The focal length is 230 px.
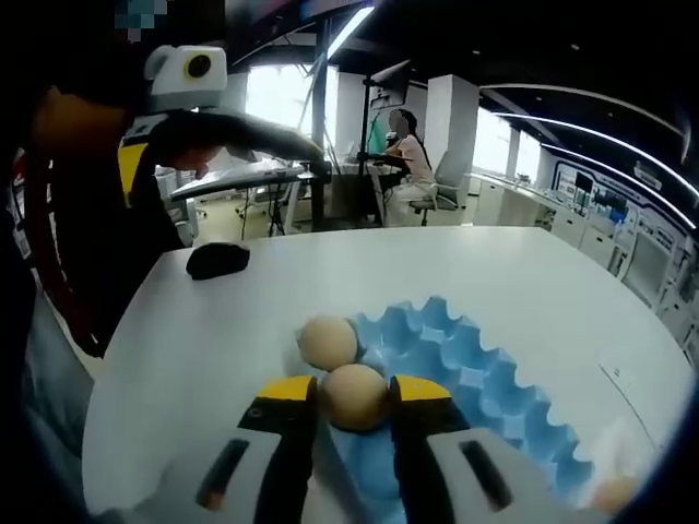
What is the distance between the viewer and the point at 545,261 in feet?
1.270

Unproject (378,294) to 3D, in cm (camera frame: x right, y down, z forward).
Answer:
(3.2, 3.2, 26.6)

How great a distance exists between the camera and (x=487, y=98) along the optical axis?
11.485 ft

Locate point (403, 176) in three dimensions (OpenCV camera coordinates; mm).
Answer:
(497, -861, 2017)

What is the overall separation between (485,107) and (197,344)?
21.042 ft

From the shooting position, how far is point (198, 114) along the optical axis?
0.451 feet

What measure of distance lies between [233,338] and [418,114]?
5.133 metres

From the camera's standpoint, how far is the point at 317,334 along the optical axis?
0.141m

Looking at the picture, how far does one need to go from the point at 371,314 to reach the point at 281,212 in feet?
5.968

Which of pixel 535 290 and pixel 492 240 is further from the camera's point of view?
pixel 492 240

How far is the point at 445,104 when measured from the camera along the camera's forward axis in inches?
118.88

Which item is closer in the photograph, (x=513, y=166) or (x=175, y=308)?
(x=175, y=308)

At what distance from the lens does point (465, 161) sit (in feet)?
11.731

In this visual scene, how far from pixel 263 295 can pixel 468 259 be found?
327 mm

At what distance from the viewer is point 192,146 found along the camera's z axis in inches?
6.28

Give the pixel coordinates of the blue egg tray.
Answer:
(459, 360)

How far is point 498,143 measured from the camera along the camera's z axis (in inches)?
169.01

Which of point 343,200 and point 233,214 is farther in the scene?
point 233,214
